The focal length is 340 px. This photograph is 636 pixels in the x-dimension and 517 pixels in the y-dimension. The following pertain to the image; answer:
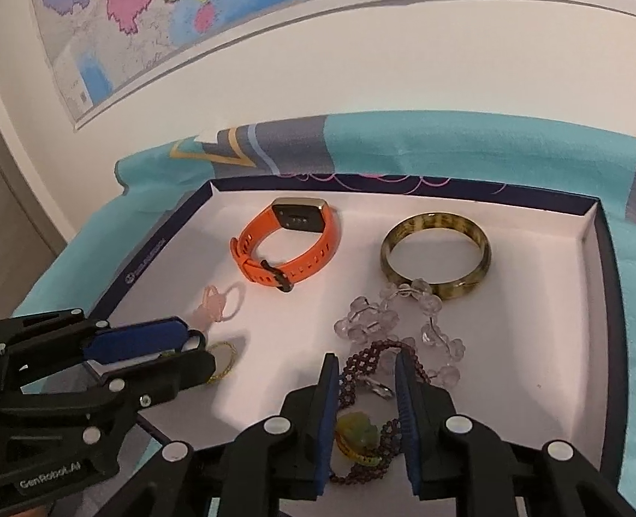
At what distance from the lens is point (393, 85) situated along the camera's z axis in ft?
0.78

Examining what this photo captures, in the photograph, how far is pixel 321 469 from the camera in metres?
0.07

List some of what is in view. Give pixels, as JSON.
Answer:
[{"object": "dark purple beaded bracelet", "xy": [363, 367]}]

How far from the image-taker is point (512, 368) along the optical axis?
12.0cm

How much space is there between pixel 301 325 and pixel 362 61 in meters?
0.21

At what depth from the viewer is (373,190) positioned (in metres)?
0.21

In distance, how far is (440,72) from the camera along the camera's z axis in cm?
21.1

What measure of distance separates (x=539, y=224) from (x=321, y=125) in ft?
0.64

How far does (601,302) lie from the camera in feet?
0.36

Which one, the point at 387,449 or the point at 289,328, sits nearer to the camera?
the point at 387,449

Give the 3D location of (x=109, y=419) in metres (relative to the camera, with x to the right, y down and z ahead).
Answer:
(-0.077, 0.055, 0.093)

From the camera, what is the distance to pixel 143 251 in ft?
0.79

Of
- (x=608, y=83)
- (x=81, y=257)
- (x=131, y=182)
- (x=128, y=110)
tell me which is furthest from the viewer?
(x=131, y=182)

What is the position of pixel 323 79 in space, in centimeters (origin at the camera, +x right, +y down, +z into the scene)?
(0.0, -15.6, 26.3)

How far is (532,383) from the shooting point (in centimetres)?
11.2

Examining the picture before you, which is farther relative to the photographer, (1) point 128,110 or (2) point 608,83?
(1) point 128,110

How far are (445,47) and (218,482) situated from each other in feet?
0.89

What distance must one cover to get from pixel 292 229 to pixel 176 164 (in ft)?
0.88
